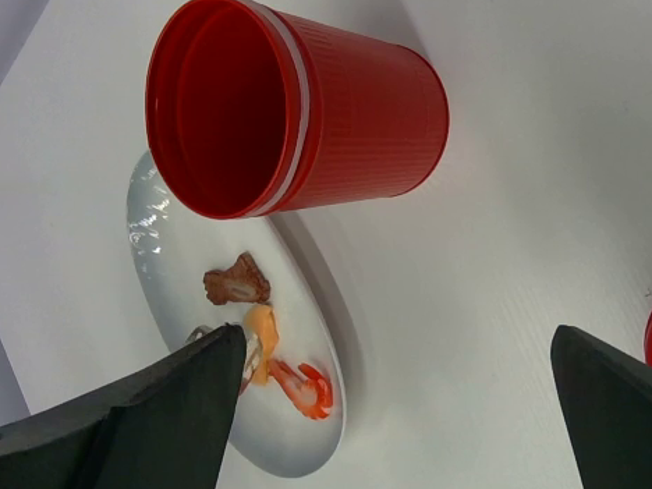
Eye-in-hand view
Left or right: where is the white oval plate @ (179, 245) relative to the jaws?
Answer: The white oval plate @ (179, 245)? left.
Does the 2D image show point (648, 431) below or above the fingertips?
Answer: In the 2D image, point (648, 431) is below the fingertips.
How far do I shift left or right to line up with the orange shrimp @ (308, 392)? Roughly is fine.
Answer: About 76 millimetres to the left, I think.
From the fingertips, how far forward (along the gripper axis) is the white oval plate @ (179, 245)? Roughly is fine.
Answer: About 269 millimetres.
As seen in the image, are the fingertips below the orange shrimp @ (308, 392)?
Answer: No.
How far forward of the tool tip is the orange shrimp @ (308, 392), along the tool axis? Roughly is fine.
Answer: About 131 millimetres, forward only.
